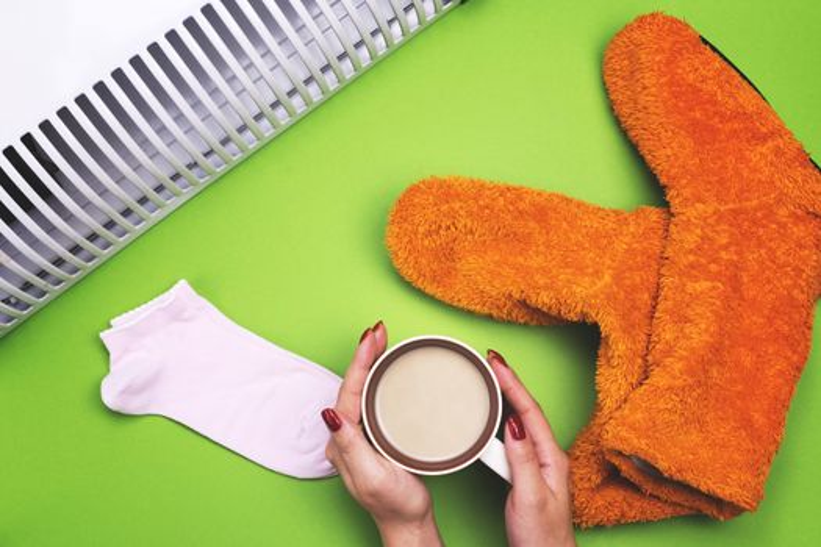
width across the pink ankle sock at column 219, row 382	8 cm
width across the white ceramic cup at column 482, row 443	8 cm
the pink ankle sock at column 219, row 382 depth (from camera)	88 cm
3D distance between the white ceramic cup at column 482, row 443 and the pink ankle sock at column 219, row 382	22 cm
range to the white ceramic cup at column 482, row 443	75 cm
